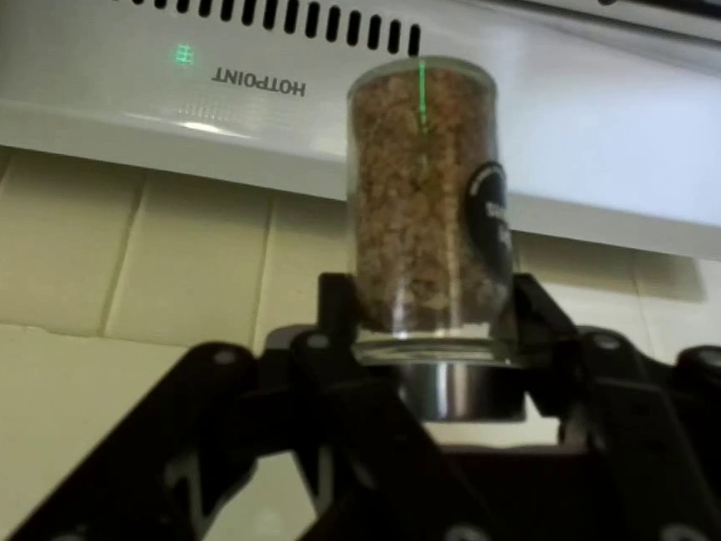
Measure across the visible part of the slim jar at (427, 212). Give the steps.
Physical size ~ 3.9 cm
Endpoints: (350, 216), (504, 209)
Size in the image = sqrt((504 - 350)**2 + (216 - 209)**2) = 154 px
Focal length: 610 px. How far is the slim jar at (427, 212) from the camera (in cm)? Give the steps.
Distance = focal length * physical size / size in the image = 610 * 3.9 / 154 = 15.4 cm
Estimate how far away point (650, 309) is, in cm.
39.3
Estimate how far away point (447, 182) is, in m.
0.149
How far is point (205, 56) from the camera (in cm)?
29.7
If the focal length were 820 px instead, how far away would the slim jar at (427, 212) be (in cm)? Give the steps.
Distance = focal length * physical size / size in the image = 820 * 3.9 / 154 = 20.8 cm
